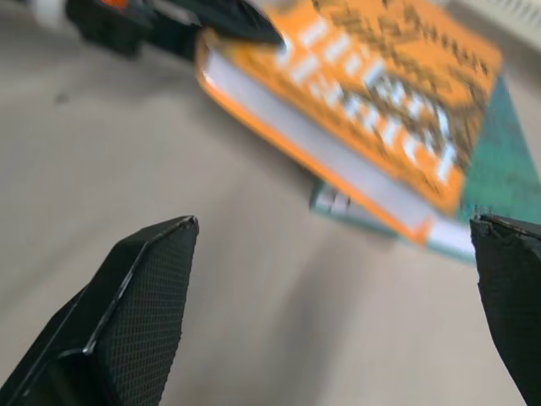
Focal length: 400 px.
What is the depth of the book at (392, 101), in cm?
25.5
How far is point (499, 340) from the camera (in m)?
0.083
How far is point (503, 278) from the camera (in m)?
0.083
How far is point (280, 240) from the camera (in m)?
0.226
